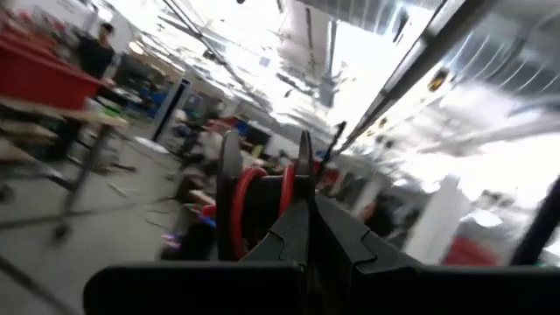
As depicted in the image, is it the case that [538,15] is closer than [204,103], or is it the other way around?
[538,15]

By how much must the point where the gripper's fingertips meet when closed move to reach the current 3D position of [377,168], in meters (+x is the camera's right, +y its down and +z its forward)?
(1.813, 0.142, 5.280)

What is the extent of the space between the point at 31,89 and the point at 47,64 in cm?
14.1

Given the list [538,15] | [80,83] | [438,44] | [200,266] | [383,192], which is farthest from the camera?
[383,192]

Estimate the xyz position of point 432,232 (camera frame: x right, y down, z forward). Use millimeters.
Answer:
(2572, 1234, 4795)

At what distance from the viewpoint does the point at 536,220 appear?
0.587 metres

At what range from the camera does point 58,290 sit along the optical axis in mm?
1715

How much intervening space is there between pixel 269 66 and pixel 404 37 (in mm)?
3397

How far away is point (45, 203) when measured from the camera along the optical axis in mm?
2487

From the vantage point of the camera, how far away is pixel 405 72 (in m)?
2.314

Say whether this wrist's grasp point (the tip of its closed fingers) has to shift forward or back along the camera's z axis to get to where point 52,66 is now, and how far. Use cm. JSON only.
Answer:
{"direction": "forward", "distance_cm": 120.3}

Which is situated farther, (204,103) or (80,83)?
(204,103)

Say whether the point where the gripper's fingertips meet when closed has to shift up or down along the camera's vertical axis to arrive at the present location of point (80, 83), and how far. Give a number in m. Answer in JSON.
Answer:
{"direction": "up", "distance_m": 0.432}

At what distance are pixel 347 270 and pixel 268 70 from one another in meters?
5.791

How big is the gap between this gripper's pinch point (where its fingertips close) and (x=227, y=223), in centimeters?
3.2

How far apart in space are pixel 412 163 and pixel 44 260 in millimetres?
5346

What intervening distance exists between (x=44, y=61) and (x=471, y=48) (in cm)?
286.5

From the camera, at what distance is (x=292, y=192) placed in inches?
4.11

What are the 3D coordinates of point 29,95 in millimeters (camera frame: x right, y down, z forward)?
(-1177, -299, 1306)

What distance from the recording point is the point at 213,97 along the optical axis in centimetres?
591.5

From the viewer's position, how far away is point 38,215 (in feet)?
7.476

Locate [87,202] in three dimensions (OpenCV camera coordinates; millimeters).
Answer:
(-1990, 436, 2867)

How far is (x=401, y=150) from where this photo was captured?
535.7 cm

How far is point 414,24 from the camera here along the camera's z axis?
2.335 m

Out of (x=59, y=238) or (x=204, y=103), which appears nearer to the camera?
(x=59, y=238)

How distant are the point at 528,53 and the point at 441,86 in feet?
3.753

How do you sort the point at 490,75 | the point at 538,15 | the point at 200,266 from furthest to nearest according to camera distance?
the point at 490,75
the point at 538,15
the point at 200,266
